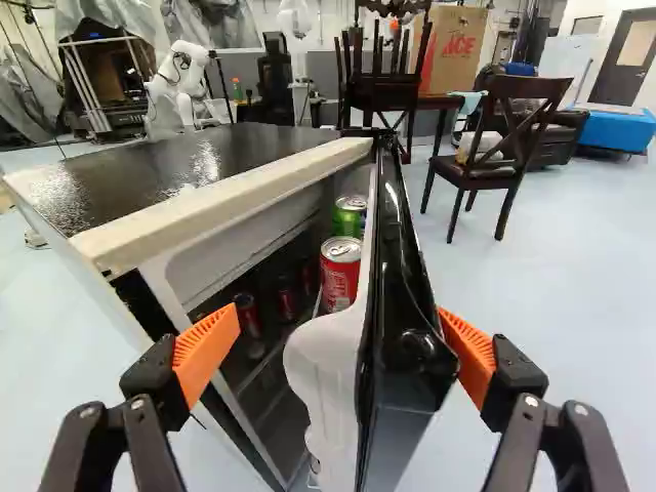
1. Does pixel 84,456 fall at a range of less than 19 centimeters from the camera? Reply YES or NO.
YES
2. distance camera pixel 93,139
408 centimeters
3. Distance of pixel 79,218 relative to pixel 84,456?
21 centimeters
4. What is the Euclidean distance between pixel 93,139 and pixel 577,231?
661 centimeters
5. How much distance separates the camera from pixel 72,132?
431 centimeters
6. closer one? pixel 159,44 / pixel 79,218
Pixel 79,218
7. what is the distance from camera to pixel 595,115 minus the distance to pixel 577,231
100 centimeters
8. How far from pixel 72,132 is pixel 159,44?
348 centimeters
